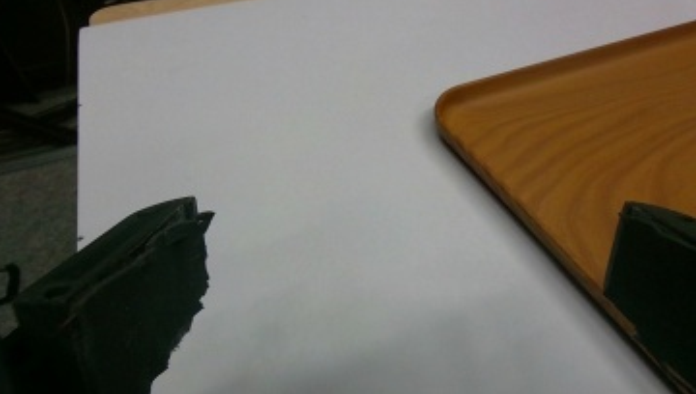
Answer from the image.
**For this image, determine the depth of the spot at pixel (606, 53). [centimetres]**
approximately 30.5 centimetres

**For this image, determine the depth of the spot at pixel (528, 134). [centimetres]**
approximately 25.1 centimetres

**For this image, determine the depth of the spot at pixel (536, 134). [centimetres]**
approximately 25.1 centimetres

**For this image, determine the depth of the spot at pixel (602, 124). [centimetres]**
approximately 25.5 centimetres

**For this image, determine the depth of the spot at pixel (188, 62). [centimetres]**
approximately 33.2 centimetres

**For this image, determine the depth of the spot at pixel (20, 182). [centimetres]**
approximately 112.7 centimetres

